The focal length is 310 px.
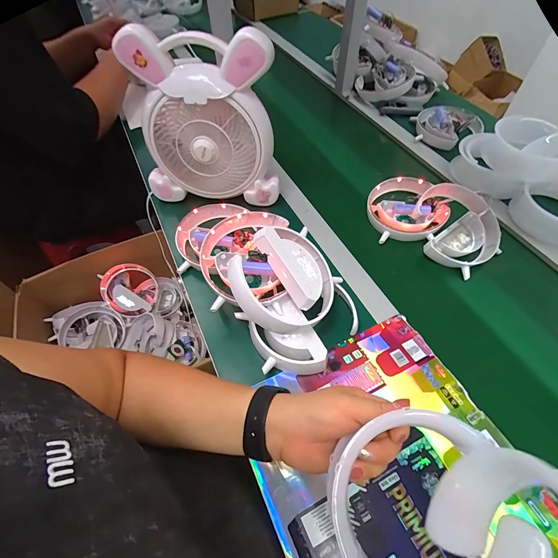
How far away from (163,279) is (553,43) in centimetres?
184.4

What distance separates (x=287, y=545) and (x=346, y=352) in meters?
0.231

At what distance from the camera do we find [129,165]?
0.857m

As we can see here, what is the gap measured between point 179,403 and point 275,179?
0.427 metres

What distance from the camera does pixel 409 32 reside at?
1.943 m

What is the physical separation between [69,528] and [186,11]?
1771mm

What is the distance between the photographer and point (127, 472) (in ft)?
0.672

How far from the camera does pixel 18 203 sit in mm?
974

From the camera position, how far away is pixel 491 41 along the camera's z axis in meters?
1.657

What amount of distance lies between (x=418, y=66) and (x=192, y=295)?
81.4 centimetres

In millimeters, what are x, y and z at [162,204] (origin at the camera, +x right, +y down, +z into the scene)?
(-242, -156, 645)

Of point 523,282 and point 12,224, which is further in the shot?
point 12,224

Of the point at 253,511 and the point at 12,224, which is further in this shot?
the point at 12,224

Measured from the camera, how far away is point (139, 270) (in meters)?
1.026

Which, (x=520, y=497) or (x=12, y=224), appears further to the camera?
(x=12, y=224)

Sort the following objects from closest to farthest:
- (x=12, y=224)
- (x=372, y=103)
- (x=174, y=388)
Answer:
(x=174, y=388) → (x=372, y=103) → (x=12, y=224)

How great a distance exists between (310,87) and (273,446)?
794mm

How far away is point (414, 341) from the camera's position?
45.2cm

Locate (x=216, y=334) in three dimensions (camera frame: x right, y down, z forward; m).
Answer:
(-0.099, 0.087, 0.485)

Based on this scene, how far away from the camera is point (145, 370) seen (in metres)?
0.355

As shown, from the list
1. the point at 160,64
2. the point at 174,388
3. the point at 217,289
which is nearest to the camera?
the point at 174,388

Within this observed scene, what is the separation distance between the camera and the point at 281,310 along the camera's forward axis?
1.477 ft

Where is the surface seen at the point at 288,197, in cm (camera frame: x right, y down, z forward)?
(2.0, -16.1, 61.1)
